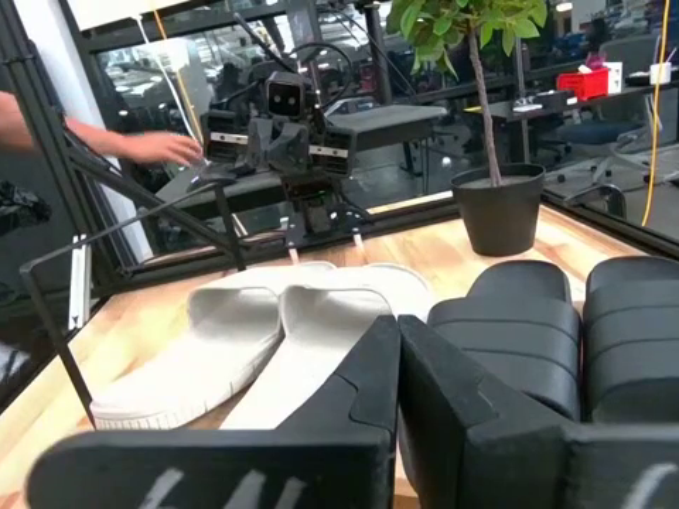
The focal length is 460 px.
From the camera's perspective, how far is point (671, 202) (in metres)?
2.900

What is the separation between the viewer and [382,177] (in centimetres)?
364.4

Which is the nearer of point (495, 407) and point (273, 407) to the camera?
point (495, 407)

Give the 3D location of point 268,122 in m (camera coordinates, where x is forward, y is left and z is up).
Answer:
(0.564, 0.087, 0.162)

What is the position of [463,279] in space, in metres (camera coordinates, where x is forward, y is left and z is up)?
(0.553, -0.151, -0.030)

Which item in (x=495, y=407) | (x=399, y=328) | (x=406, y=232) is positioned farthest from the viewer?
(x=406, y=232)

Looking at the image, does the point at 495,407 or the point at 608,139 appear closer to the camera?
the point at 495,407

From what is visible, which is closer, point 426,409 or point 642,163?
point 426,409

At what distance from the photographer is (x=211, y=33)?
3.424 metres

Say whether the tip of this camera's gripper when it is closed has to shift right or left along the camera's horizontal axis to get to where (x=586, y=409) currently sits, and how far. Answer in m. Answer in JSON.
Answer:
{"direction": "right", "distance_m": 0.109}

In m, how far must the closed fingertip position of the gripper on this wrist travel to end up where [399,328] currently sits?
0.014

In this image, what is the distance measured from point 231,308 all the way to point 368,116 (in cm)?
107.6

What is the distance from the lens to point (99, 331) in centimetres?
63.8

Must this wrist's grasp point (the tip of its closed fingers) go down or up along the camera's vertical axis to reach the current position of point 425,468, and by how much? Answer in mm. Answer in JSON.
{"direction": "down", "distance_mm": 18}

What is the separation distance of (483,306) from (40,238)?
0.880m

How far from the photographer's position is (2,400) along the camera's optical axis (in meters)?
0.507

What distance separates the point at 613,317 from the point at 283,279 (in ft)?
0.781

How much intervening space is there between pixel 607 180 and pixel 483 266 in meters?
3.473

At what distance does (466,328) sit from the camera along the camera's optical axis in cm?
23.4

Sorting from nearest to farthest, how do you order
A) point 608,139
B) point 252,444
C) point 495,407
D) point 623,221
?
point 252,444, point 495,407, point 623,221, point 608,139

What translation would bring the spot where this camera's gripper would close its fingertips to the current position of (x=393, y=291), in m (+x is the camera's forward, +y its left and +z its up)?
(0.228, -0.026, -0.009)

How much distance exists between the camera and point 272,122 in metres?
0.565

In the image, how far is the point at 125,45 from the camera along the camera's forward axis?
3.402m

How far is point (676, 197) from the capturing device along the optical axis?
117.16 inches

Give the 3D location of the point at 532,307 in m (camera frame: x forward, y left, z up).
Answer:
(0.240, -0.103, -0.028)

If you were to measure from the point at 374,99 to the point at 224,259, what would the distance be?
3.434ft

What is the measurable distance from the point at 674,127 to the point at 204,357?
440.5 cm
